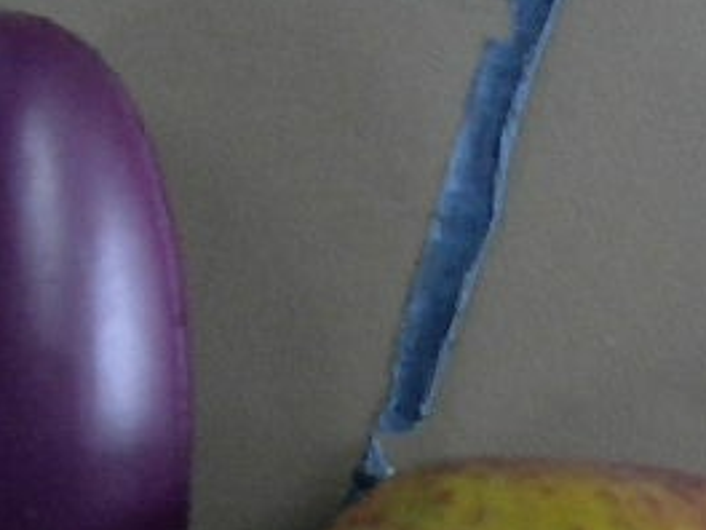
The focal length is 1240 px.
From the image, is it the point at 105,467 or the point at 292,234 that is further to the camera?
the point at 292,234

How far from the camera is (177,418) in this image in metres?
0.158

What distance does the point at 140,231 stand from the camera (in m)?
0.154

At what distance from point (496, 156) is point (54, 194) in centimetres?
6.3

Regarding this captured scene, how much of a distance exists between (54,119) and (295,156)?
0.128 feet

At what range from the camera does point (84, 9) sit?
0.578 feet

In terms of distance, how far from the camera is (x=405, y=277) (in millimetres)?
180

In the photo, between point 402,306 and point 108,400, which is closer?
point 108,400

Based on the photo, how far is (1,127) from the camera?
0.487 feet

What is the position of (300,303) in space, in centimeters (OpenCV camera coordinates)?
(-0.7, 0.5, 18.0)

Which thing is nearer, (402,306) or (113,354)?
(113,354)

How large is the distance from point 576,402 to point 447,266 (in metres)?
0.027

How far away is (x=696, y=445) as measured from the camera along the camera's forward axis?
18.2cm

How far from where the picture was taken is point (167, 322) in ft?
0.512

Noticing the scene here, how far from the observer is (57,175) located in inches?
5.85

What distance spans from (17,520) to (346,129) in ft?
0.220

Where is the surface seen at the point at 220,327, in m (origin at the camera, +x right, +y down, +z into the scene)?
(-0.019, 0.009, 0.181)

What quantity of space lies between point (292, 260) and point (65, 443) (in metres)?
0.045

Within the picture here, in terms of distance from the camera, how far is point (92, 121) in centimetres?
15.2

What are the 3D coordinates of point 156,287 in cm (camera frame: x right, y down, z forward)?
(-2.4, 0.3, 15.5)

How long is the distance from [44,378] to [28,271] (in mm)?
12
